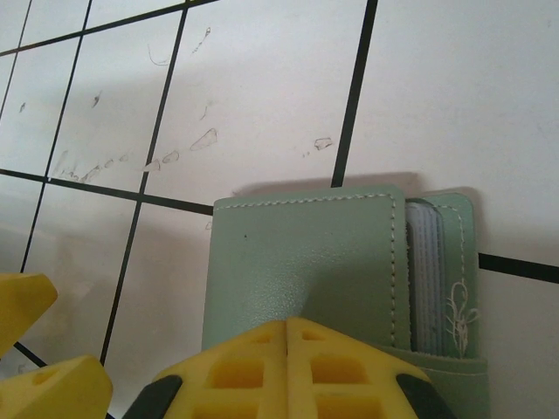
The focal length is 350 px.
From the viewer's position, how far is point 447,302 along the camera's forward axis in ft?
0.29

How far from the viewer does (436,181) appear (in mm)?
99

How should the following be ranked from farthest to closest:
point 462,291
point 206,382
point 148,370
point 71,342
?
point 71,342
point 148,370
point 462,291
point 206,382

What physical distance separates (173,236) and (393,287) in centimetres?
9.9

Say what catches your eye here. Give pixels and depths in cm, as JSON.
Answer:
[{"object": "white tabletop", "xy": [262, 70], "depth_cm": 14.0}, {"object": "small white plant drawing", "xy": [460, 307], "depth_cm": 8.7}, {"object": "card holder", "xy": [306, 261], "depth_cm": 10.0}]

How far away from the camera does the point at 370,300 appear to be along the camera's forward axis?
8.9cm

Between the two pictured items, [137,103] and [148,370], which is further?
[137,103]

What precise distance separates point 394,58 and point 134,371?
0.528 feet

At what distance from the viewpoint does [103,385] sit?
9.7 cm

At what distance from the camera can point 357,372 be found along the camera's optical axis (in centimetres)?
6.9

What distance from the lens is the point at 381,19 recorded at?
116 mm

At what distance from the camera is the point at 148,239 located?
0.522ft

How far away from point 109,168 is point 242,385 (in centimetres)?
15.3

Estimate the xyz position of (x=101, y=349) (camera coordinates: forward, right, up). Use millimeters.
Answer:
(164, -85, -65)

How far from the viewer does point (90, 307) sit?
174mm

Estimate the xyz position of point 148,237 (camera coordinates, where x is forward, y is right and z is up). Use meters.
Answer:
(0.159, -0.060, -0.011)

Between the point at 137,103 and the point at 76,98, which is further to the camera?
the point at 76,98

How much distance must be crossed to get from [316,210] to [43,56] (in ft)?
0.87
